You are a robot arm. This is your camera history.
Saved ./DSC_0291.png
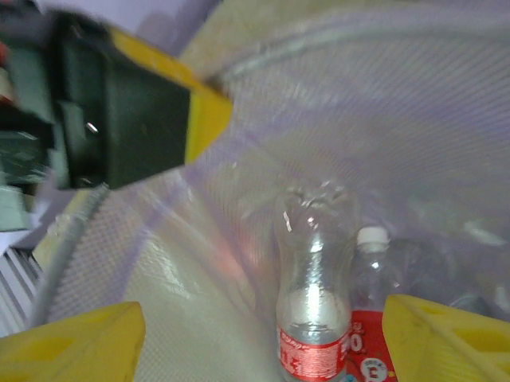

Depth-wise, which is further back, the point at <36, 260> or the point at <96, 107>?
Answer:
the point at <36, 260>
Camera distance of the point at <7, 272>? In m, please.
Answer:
~0.589 m
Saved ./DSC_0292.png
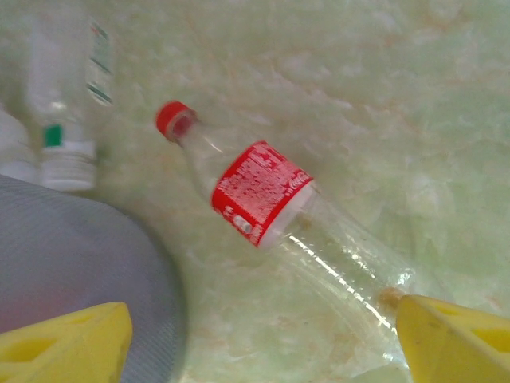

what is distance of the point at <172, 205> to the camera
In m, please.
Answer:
~0.273 m
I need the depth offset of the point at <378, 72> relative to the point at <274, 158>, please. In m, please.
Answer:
~0.047 m
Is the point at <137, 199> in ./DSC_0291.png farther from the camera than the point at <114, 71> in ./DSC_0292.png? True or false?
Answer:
false
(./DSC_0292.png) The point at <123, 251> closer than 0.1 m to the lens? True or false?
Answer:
false
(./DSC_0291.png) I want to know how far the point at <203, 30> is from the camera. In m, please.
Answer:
~0.636 m
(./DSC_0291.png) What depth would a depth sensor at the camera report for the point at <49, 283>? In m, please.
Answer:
~0.145 m
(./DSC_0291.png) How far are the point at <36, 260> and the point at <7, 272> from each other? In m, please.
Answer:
~0.068 m
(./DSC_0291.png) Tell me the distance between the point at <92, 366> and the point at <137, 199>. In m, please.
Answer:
~0.121 m
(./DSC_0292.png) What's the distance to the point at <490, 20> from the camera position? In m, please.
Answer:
~0.242 m
